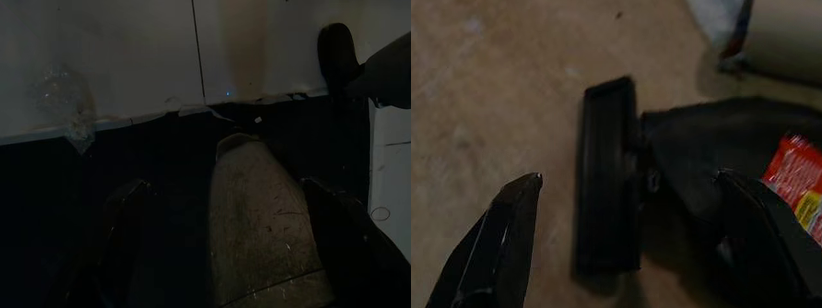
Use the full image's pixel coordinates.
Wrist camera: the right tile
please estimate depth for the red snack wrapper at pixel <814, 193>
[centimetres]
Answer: approx. 12.8 centimetres
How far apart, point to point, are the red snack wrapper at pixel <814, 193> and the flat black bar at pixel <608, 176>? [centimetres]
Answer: approx. 7.2 centimetres
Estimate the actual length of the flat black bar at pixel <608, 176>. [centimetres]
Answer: approx. 7.6 centimetres
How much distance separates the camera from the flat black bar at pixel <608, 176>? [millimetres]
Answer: approx. 137 millimetres
